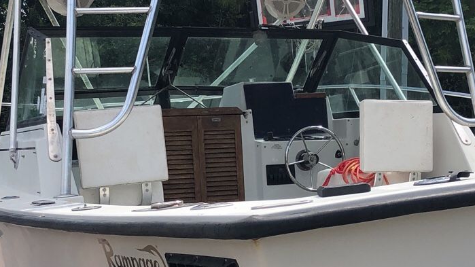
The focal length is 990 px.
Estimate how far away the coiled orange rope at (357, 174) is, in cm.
427.7
